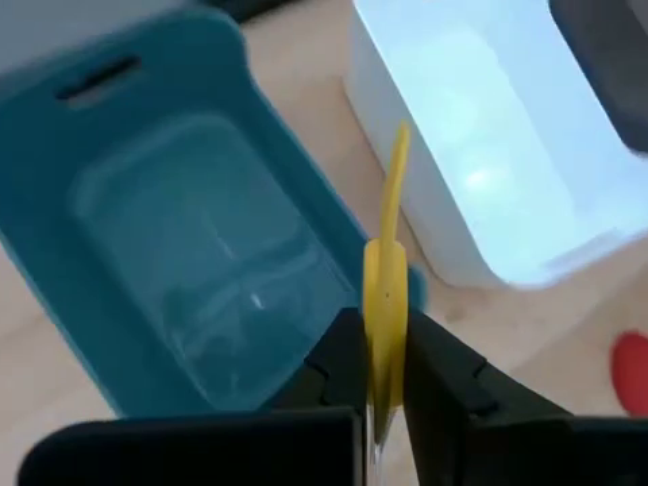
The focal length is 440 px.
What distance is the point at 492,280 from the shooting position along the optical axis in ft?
0.707

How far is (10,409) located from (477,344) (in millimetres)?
274

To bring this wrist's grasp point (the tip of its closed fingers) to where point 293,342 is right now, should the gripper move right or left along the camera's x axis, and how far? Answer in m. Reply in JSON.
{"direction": "left", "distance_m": 0.032}

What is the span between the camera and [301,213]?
0.278 metres

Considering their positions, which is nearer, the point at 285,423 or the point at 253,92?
the point at 285,423

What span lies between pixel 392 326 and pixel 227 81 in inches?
8.35

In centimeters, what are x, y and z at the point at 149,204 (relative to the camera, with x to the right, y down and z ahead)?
(-10.5, -2.3, 26.8)

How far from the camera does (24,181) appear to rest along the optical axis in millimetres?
216

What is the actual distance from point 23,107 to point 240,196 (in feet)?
0.385

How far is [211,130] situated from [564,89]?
0.235 m

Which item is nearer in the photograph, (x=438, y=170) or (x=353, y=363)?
(x=353, y=363)

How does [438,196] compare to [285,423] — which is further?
[438,196]

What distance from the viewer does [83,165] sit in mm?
253

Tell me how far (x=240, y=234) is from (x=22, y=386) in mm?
146

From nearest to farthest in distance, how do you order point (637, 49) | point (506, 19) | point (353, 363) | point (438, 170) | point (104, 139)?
1. point (353, 363)
2. point (438, 170)
3. point (104, 139)
4. point (506, 19)
5. point (637, 49)

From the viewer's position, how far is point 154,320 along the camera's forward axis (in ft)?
0.827

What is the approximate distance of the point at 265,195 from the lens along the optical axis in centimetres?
27.9

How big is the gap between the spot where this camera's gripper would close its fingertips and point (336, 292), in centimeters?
16.3

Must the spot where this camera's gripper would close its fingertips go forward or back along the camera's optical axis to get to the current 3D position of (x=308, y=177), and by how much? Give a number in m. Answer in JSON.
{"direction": "forward", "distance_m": 0.137}

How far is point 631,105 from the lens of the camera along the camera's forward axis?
1.102 ft

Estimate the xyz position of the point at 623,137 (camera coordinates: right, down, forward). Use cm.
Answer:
(18.7, -6.6, 26.5)

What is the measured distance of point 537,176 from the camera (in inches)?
12.24

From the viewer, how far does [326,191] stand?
0.777 ft

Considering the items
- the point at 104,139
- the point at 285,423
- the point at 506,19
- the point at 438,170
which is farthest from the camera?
the point at 506,19

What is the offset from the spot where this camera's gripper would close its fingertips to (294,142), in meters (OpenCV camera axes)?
(-0.030, -0.074, 0.128)

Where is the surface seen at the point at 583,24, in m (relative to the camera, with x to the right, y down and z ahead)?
(0.211, -0.177, 0.345)

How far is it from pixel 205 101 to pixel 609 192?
269 mm
